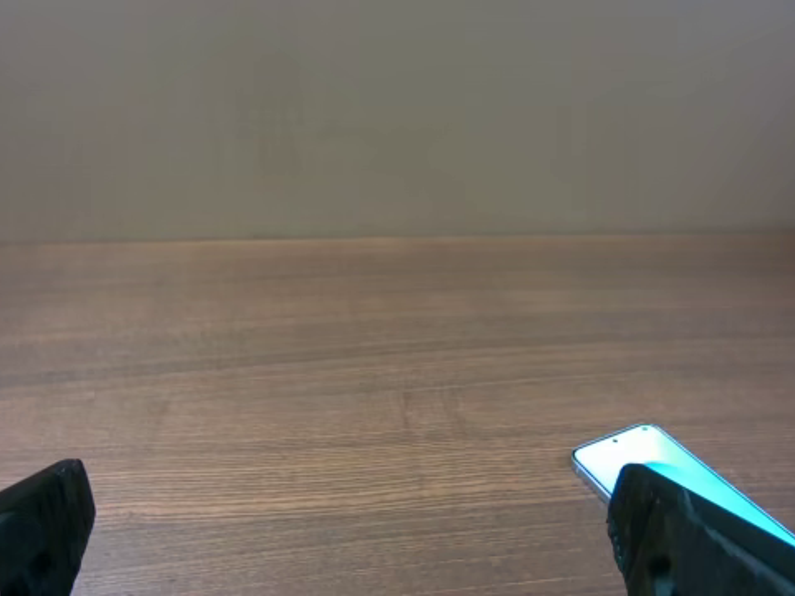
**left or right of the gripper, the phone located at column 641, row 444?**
right

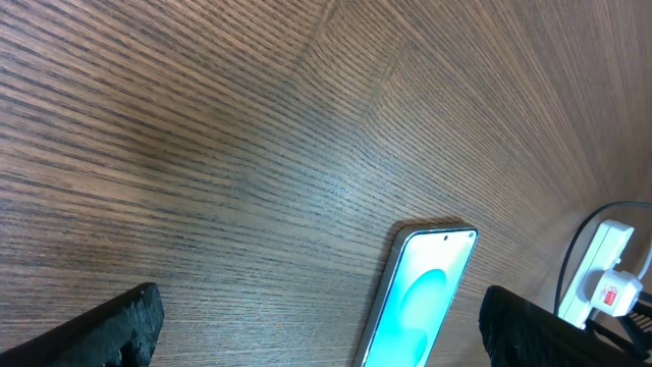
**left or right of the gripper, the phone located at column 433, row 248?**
right

